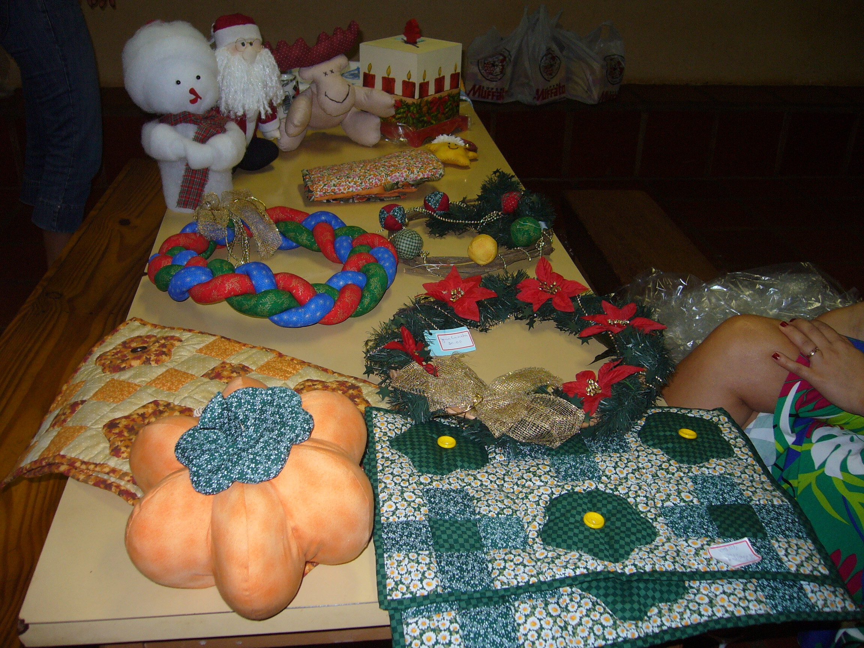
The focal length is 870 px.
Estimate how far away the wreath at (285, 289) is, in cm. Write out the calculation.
Endpoints: (170, 235), (388, 288)
True span ≈ 36.7 cm
Apparent span = √((388 − 170)² + (288 − 235)²) = 224 px
Depth = focal length × true span ÷ apparent span = 870 × 36.7 ÷ 224 = 142.5 cm
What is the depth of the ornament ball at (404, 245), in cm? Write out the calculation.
Endpoints: (402, 228), (416, 256)
True span ≈ 5.3 cm
Apparent span = √((416 − 402)² + (256 − 228)²) = 31 px
Depth = focal length × true span ÷ apparent span = 870 × 5.3 ÷ 31 = 148.7 cm
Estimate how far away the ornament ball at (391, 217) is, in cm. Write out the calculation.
Endpoints: (378, 217), (406, 217)
True span ≈ 5.0 cm
Apparent span = 406 − 378 = 28 px
Depth = focal length × true span ÷ apparent span = 870 × 5.0 ÷ 28 = 155.4 cm
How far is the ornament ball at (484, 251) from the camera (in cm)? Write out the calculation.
Endpoints: (482, 234), (482, 265)
True span ≈ 5.4 cm
Apparent span = 265 − 234 = 31 px
Depth = focal length × true span ÷ apparent span = 870 × 5.4 ÷ 31 = 151.5 cm
